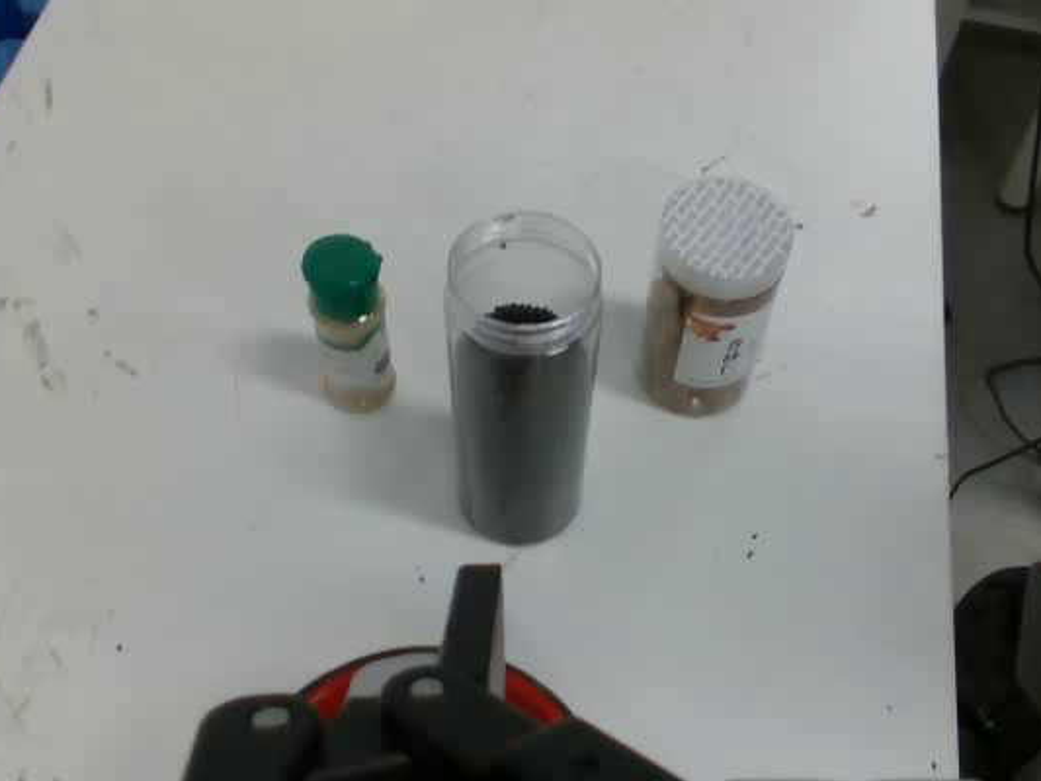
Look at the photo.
<question>I'd like the distance from the camera to the jar at (x=727, y=233).
(A) 10.9 inches (B) 5.4 inches (C) 44.3 inches (D) 21.9 inches</question>
<answer>(D)</answer>
<question>Sanity check: how long is the jar at (x=727, y=233) really?
(A) 10.4 inches (B) 5.0 inches (C) 2.4 inches (D) 1.2 inches</question>
<answer>(B)</answer>
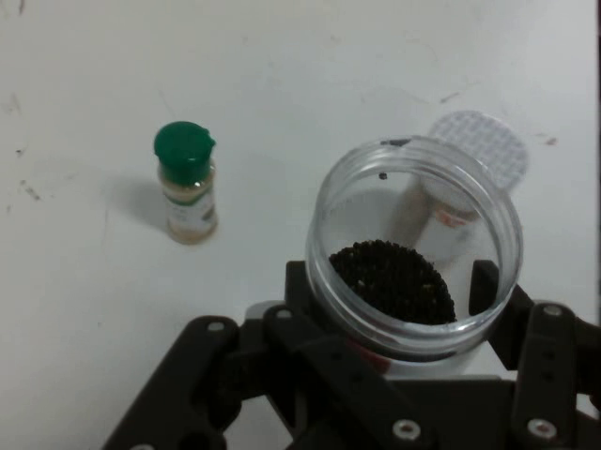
<question>I'd like the distance from the camera to the jar at (x=184, y=145).
(A) 27.6 inches (B) 14.0 inches</question>
<answer>(B)</answer>
